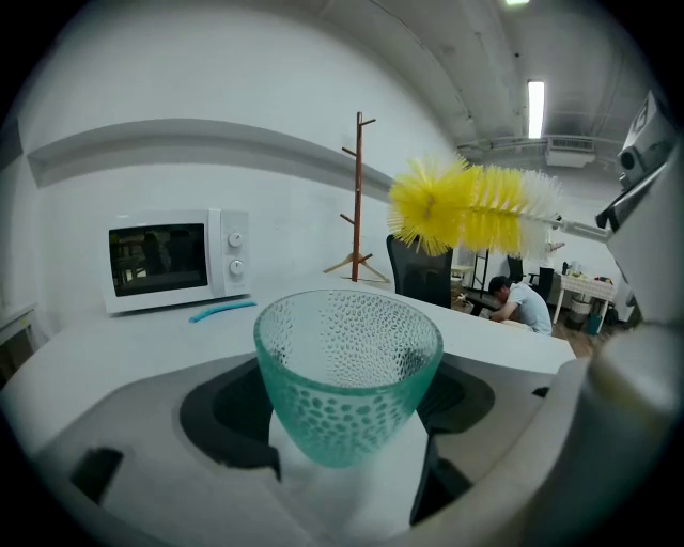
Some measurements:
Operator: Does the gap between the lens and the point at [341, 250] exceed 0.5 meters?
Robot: yes
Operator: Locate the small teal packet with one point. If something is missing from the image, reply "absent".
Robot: absent
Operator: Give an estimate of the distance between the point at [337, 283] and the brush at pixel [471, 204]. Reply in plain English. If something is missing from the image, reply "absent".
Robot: Around 0.600 meters.
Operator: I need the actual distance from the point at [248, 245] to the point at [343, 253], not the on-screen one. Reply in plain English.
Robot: They're about 0.785 meters apart.
